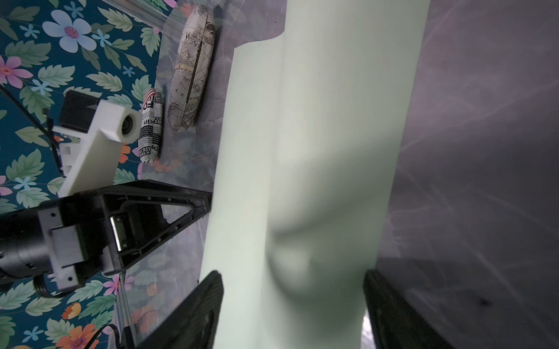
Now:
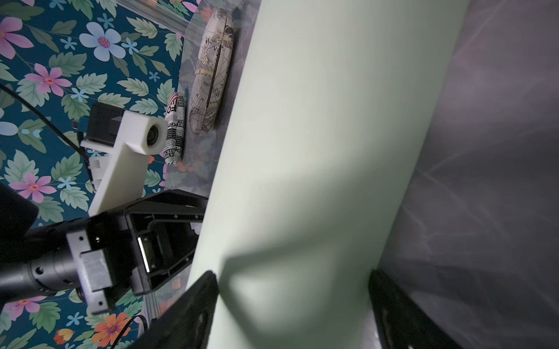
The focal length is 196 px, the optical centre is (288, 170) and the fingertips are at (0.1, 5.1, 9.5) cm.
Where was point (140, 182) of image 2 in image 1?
[112, 176]
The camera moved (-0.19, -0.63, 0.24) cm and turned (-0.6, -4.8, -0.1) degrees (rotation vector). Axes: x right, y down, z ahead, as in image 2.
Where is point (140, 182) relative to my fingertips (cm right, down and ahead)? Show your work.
Same point in image 1: (112, 176)
Lens distortion: small
Without the rotation = (112, 176) rotated by (0.6, 4.8, 0.1) degrees = (140, 173)
Shift in y = 173 - 182 = -9 px, too small to triangulate
Depth: about 18.2 cm
Right of the camera = (x - centre x) * depth / focal length = (140 - 288) * 18.2 / 196 = -13.7 cm
Down from the camera = (y - centre y) * depth / focal length = (182 - 170) * 18.2 / 196 = 1.1 cm
From the fingertips = (right, down, depth) - fingertips = (-13.7, 1.1, 18.2) - (0.1, 5.1, 9.5) = (-13.8, -4.0, 8.7) cm
Would closing now pinch that exact spot? no
